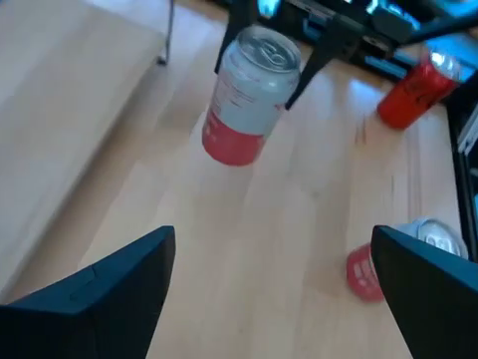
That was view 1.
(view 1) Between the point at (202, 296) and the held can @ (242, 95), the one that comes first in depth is the held can @ (242, 95).
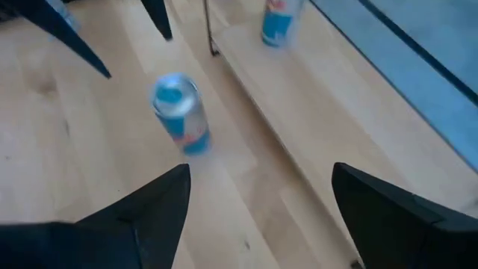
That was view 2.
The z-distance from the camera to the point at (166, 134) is 14.9 in.
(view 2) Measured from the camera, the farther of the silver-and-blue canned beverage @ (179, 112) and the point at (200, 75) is the point at (200, 75).
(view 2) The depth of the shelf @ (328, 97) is 14.1 in.
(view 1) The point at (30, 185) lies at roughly 11.8 in from the camera.
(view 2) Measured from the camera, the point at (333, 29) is 16.4 in away.
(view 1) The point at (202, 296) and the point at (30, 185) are 7.8 in apart.
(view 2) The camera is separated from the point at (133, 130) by 14.9 in.
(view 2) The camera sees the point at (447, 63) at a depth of 57.4 in.
